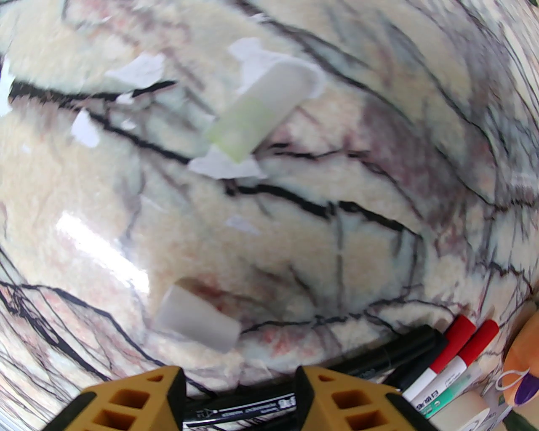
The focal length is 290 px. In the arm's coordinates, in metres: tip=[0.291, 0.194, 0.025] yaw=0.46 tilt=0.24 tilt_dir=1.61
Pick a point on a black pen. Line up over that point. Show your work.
Black pen: pixel (239, 410)
Spot straight below the gripper: (242, 321)
Offset right in the image ~ -0.003 m
Offset up in the image ~ -0.049 m
Image right, in the arm's axes = (cos(yaw), sin(yaw)) = (cos(0.46), sin(0.46)) = (0.896, 0.444)
Image up, in the arm's axes = (-sin(yaw), cos(yaw)) = (-0.444, 0.896)
Move = offset right * image right + offset up * image up = -0.003 * (0.896, 0.444) + (-0.049) * (-0.444, 0.896) = (0.019, -0.045) m
Goal = tip + move = (0.291, 0.194) + (0.019, -0.045) = (0.310, 0.149) m
Distance to move = sqrt(0.019**2 + (-0.045)**2) = 0.049 m
Lined up to begin with (within 0.02 m)? 0.049 >= 0.02, so no
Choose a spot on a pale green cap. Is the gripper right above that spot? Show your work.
Pale green cap: pixel (261, 112)
Spot straight below the gripper: (242, 321)
Offset right in the image ~ 0.007 m
Offset up in the image ~ 0.081 m
Image right, in the arm's axes = (cos(yaw), sin(yaw)) = (cos(0.46), sin(0.46)) = (0.896, 0.444)
Image up, in the arm's axes = (-sin(yaw), cos(yaw)) = (-0.444, 0.896)
Move = offset right * image right + offset up * image up = 0.007 * (0.896, 0.444) + 0.081 * (-0.444, 0.896) = (-0.030, 0.076) m
Goal = tip + move = (0.291, 0.194) + (-0.030, 0.076) = (0.261, 0.270) m
Distance to move = sqrt((-0.030)**2 + 0.076**2) = 0.082 m
Lined up (within 0.02 m)? 0.082 >= 0.02, so no
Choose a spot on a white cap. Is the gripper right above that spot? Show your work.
White cap: pixel (195, 322)
Spot straight below the gripper: (242, 321)
Offset right in the image ~ -0.019 m
Offset up in the image ~ 0.003 m
Image right, in the arm's axes = (cos(yaw), sin(yaw)) = (cos(0.46), sin(0.46)) = (0.896, 0.444)
Image up, in the arm's axes = (-sin(yaw), cos(yaw)) = (-0.444, 0.896)
Move = offset right * image right + offset up * image up = -0.019 * (0.896, 0.444) + 0.003 * (-0.444, 0.896) = (-0.018, -0.006) m
Goal = tip + move = (0.291, 0.194) + (-0.018, -0.006) = (0.273, 0.188) m
Distance to move = sqrt((-0.018)**2 + (-0.006)**2) = 0.019 m
Lined up (within 0.02 m)? 0.019 < 0.02, so yes
